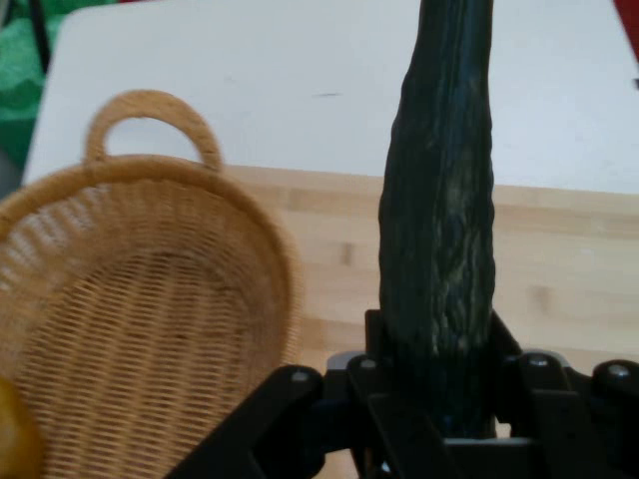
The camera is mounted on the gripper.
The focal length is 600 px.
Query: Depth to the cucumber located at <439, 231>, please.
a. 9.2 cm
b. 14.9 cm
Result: b. 14.9 cm
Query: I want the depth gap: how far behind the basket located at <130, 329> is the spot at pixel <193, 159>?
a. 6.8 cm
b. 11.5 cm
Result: b. 11.5 cm
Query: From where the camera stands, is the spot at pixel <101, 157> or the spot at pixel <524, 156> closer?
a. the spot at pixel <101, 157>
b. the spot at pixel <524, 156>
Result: a. the spot at pixel <101, 157>
